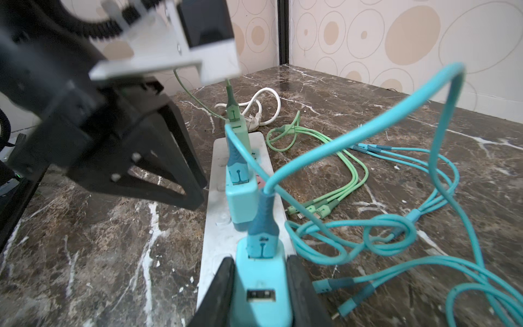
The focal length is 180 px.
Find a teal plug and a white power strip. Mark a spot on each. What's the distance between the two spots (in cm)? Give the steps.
Teal plug: pixel (264, 230), depth ≈ 7.8 cm
White power strip: pixel (222, 237), depth ≈ 15.8 cm
Gap across the image ≈ 4.8 cm
Depth gap = 15.8 − 7.8 = 8.0 cm
Total distance = √(gap across the image² + depth gap²) = √(4.8² + 8.0²) = 9.3 cm
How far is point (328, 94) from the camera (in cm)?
45.3
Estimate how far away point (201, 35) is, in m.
0.116
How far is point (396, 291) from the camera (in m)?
0.146
